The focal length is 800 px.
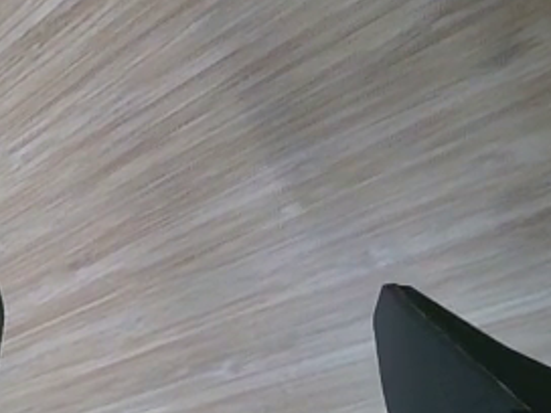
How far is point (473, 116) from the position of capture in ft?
0.624

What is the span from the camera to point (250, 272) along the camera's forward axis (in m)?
0.233

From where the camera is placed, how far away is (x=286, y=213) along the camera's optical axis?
221 mm

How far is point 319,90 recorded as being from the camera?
8.09 inches

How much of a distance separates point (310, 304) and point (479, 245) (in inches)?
2.02

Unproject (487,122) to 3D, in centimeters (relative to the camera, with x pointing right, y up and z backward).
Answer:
(4.9, 2.0, -18.9)

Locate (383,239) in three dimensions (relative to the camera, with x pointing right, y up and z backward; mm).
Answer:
(28, -9, -210)

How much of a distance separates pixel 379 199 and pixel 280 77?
4.1 centimetres

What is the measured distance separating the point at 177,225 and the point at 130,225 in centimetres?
1.8

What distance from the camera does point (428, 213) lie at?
203 mm

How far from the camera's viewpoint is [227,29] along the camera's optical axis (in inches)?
8.33

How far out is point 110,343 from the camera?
0.269m

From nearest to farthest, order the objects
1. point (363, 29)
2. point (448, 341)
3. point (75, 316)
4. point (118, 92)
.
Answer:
point (448, 341)
point (363, 29)
point (118, 92)
point (75, 316)

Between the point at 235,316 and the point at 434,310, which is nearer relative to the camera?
the point at 434,310

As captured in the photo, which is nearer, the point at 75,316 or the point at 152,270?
the point at 152,270

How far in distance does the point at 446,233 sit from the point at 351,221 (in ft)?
0.082

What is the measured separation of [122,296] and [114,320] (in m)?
0.011

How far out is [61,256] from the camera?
0.874 feet

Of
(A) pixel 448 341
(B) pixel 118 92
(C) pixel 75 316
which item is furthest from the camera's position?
(C) pixel 75 316

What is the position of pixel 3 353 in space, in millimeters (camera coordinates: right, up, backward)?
(-105, -57, -297)

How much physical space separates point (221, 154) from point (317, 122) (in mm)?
31

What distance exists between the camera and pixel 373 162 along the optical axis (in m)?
0.205

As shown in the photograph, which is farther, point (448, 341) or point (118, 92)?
point (118, 92)
